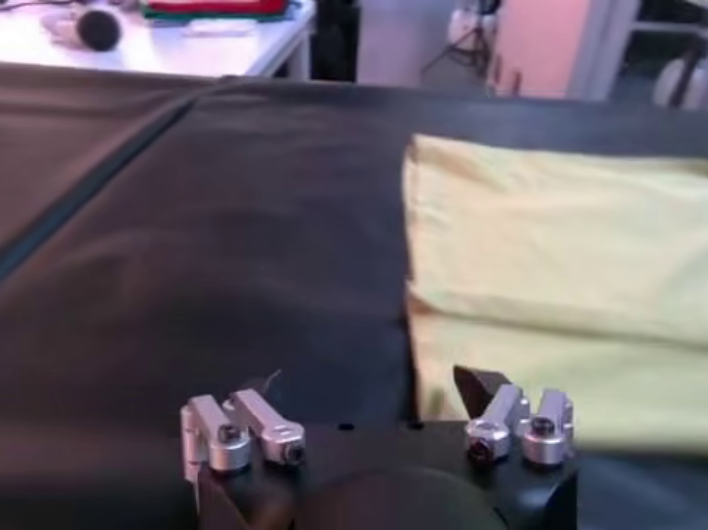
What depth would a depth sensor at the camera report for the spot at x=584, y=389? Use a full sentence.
The estimated depth of the spot at x=584, y=389 from the camera is 0.253 metres.
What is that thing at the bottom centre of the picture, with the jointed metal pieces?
It's the robot's gripper.
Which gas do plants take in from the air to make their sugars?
Carbon dioxide
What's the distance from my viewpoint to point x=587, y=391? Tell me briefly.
The depth of point x=587, y=391 is 0.253 metres.
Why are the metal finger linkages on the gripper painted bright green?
They're silver, not green.
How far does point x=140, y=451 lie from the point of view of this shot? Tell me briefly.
Point x=140, y=451 appears at a camera distance of 0.226 metres.
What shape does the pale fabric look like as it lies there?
It looks roughly rectangular, running off the right side of the photo.
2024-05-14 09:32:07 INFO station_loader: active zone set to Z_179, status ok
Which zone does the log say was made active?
Z_179
